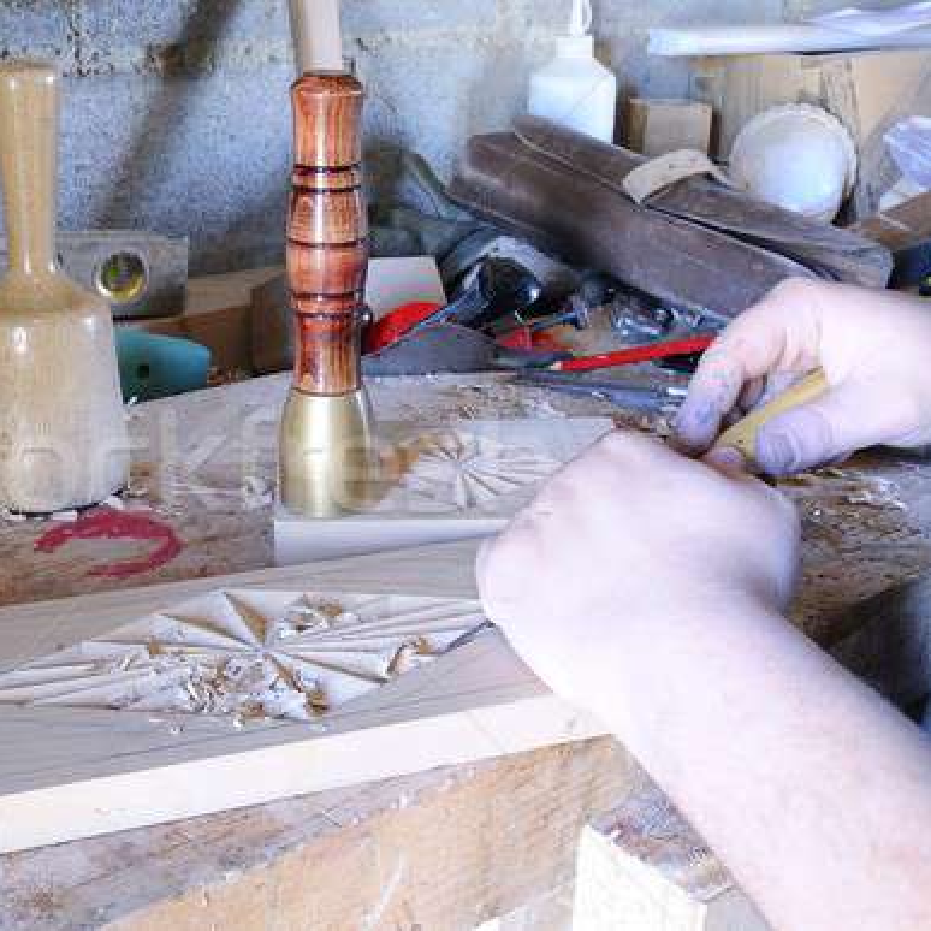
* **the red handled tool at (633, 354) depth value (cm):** 142
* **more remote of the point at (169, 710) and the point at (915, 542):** point at (915, 542)
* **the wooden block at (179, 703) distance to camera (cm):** 99
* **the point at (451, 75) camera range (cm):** 187
